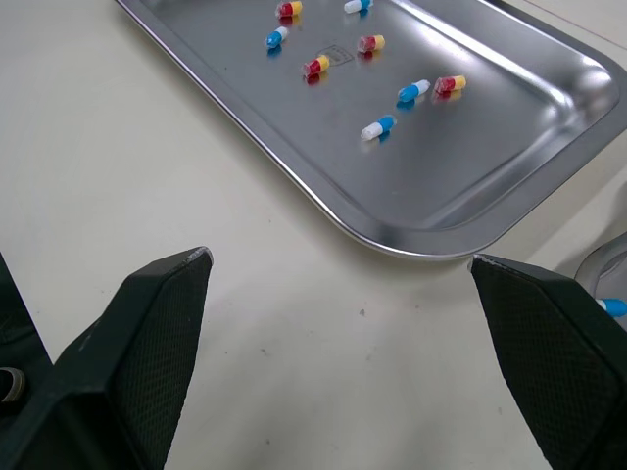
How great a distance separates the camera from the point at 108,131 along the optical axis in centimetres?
20.1

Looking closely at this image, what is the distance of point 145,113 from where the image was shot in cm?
21.0

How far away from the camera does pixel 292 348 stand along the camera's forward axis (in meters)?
0.144

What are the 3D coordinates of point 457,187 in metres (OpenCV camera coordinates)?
(0.073, -0.025, 0.191)

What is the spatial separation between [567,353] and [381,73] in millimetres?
215

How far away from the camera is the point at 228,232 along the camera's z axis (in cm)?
17.1

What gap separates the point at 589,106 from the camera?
221 millimetres

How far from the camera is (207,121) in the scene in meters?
0.209

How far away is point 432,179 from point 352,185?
0.138ft

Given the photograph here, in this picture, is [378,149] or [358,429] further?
[378,149]

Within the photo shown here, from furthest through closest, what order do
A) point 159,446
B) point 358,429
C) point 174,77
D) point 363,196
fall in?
1. point 174,77
2. point 363,196
3. point 358,429
4. point 159,446

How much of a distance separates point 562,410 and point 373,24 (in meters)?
0.276

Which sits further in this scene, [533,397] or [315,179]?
[315,179]

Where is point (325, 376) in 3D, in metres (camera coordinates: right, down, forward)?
(0.005, 0.051, 0.139)

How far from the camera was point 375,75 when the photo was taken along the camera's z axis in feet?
0.785

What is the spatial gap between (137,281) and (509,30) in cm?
27.9

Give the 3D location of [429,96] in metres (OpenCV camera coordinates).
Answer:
(0.071, -0.086, 0.231)

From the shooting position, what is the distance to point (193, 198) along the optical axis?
0.591 ft

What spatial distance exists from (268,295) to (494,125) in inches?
6.50

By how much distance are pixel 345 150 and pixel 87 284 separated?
13.5 cm

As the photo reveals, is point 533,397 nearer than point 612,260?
Yes

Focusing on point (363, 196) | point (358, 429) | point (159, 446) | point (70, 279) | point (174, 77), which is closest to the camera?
point (159, 446)

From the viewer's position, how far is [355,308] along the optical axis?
0.153 m
